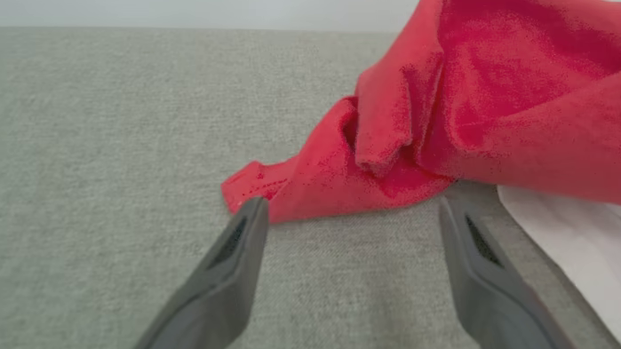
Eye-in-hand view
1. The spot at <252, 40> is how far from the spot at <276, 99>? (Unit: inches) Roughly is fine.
3in.
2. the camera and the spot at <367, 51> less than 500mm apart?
Yes.
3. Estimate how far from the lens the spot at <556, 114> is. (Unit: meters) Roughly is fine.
0.14m.
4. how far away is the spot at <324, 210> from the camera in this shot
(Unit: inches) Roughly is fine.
6in.
